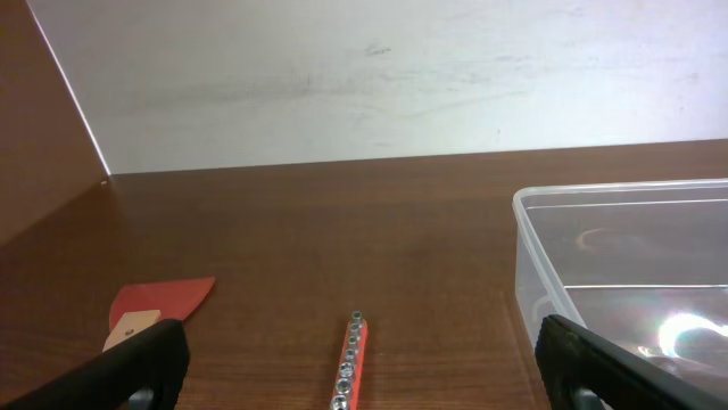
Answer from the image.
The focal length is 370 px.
How far is the container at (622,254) displaced sideways from the gripper fingers?
A: right by 8.8in
B: left by 8.8in
A
After a 3.5in push forward along its pointing axis, is the end effector still shy of the container?
A: Yes
B: No
A
